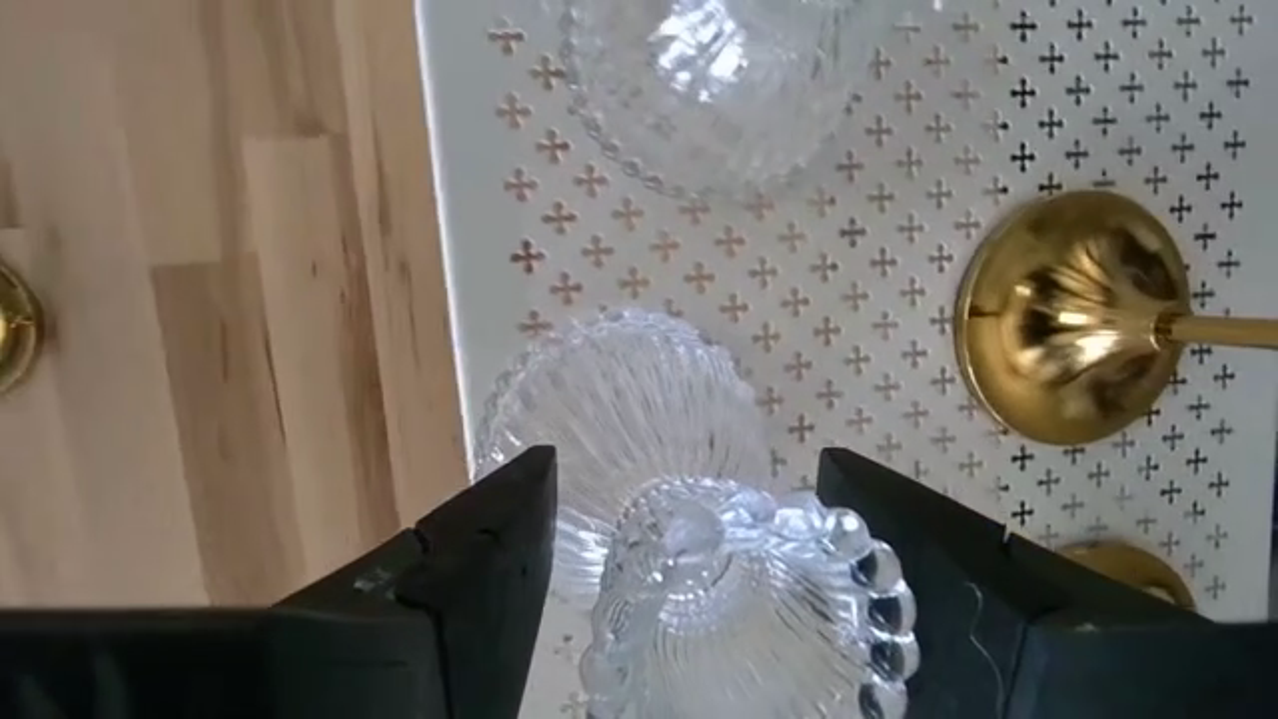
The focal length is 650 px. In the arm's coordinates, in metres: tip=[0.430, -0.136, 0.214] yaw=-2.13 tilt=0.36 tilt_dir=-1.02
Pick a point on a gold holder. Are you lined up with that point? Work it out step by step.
Gold holder: pixel (1075, 322)
Going straight down, the gripper lands at: (656, 441)
Gap right in the picture ≈ 0.101 m
Gap up in the picture ≈ 0.027 m
Picture right, in the arm's axes = (cos(yaw), sin(yaw)) = (cos(-2.13), sin(-2.13)) = (-0.531, -0.848)
Picture up, in the arm's axes = (-sin(yaw), cos(yaw)) = (0.848, -0.531)
Move = gap right × picture right + gap up × picture up = 0.101 × (-0.531, -0.848) + 0.027 × (0.848, -0.531) = (-0.031, -0.100) m
Goal = tip + move = (0.430, -0.136) + (-0.031, -0.100) = (0.399, -0.236) m
Distance to move = √((-0.031)² + (-0.100)²) = 0.105 m
Lined up (within 0.02 m)? 0.105 ≥ 0.02, so no
